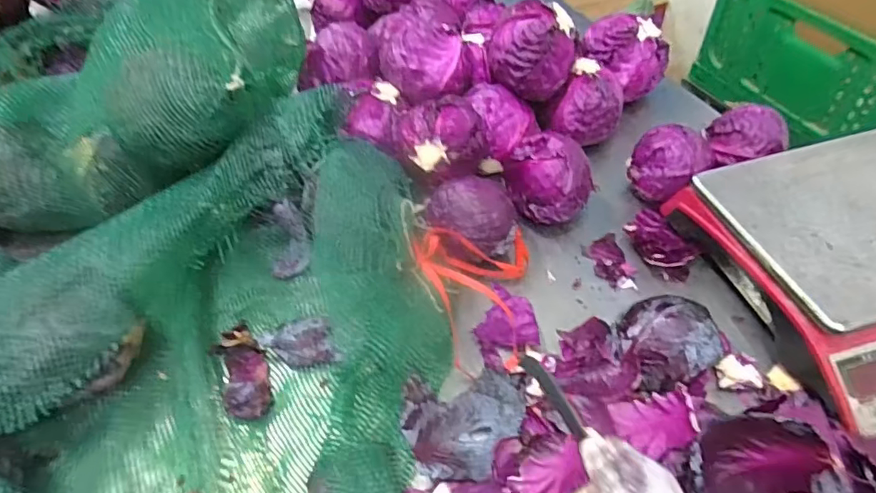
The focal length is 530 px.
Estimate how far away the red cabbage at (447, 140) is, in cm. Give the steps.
Opposite edges: (396, 141), (488, 141)
Physical size: about 11.6 cm
Apparent size = 488 - 396 = 92 px
Depth = focal length * physical size / apparent size = 530 * 11.6 / 92 = 66.8 cm
